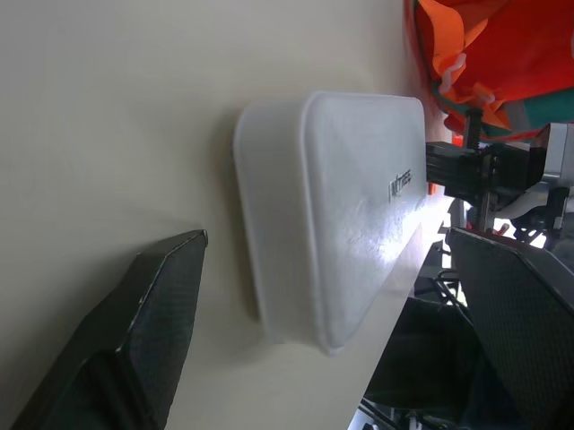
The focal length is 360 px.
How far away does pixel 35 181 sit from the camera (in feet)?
0.223

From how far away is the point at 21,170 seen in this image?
2.59 inches

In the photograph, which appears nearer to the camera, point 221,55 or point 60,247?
point 60,247

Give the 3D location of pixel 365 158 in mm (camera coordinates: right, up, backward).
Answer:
(26, 19, -116)

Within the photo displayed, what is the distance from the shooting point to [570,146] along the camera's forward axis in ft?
0.807

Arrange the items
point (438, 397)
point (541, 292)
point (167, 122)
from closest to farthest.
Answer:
point (541, 292) → point (167, 122) → point (438, 397)

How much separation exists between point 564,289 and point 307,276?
0.055m

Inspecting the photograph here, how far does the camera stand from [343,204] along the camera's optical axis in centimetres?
9.9

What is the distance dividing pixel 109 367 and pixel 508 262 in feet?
0.256

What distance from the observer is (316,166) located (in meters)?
0.088

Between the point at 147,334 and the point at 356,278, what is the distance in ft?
0.219

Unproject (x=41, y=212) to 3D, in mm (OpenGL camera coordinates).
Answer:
(-48, 1, -69)

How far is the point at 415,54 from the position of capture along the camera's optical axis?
0.975 feet

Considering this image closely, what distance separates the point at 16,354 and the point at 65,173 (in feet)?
0.120

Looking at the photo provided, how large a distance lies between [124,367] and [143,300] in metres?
0.011

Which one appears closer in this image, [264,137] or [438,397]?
[264,137]

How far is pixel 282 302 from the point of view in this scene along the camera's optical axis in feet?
0.334

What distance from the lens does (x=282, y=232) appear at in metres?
0.095

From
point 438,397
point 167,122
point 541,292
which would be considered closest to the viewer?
point 541,292

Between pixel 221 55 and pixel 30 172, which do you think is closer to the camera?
pixel 30 172

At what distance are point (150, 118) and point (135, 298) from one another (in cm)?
4.5

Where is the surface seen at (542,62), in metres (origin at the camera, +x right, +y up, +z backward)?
(0.227, 0.138, -0.309)

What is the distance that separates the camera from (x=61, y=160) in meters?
0.071
